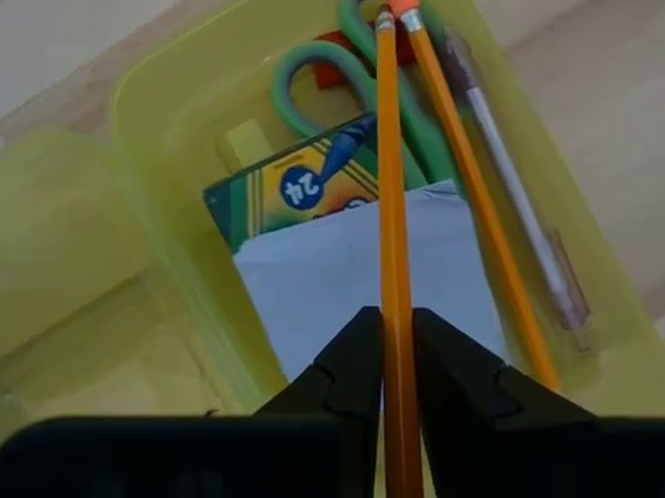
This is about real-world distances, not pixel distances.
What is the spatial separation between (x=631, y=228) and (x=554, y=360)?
0.219 feet

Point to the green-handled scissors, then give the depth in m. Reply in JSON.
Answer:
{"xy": [306, 76], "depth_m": 0.188}

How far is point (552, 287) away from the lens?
182 millimetres

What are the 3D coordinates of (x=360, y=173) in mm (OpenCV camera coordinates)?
(10, -26, 154)

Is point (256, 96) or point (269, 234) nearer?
point (269, 234)

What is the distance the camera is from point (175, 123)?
0.622 ft

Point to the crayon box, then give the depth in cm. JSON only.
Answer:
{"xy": [293, 174], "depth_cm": 15.8}

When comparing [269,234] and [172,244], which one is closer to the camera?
[269,234]

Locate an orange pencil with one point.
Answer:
[394, 208]

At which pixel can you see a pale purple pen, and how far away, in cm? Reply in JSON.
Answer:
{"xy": [525, 209], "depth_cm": 17.6}

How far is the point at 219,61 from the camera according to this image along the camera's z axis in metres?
0.181

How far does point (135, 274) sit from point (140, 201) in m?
0.041

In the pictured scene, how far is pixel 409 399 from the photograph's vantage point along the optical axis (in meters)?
0.086

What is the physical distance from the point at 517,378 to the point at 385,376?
2.8 cm

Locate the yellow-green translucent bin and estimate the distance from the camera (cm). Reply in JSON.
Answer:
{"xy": [175, 62], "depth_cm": 18.0}

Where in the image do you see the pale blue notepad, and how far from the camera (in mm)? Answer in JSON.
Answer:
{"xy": [342, 282], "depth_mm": 147}

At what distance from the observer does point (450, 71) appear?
0.171 m

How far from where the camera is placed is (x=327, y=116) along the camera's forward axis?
0.623 feet

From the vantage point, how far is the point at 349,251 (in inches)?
5.72

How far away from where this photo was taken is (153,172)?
0.609 feet

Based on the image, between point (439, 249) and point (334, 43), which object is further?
point (334, 43)

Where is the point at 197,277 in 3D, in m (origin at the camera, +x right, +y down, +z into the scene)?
(-0.051, 0.011, 0.173)

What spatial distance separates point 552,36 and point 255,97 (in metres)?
0.127
